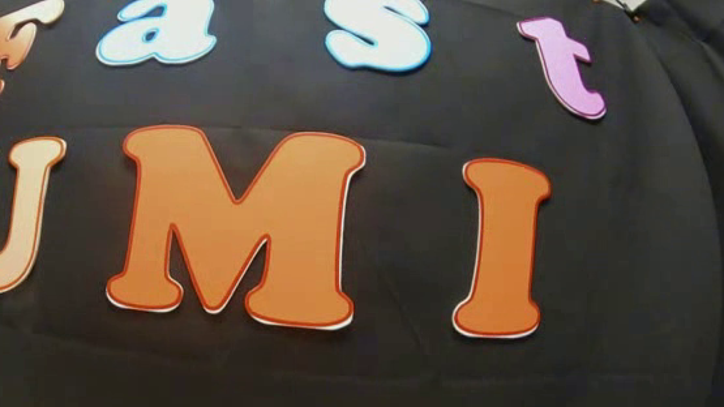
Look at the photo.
Relative to the camera, the point at (514, 146) sits at a depth of 60.5 centimeters.
Seen from the camera, the point at (553, 202) lies at a depth of 59.1 centimeters.
Of the two, the point at (58, 174) and the point at (84, 376), the farther is the point at (58, 174).
The estimated depth of the point at (454, 275) from the camera is 53.4 centimeters.
Taking depth into account, the point at (454, 275) and the point at (58, 174) are 58.8 centimeters apart.
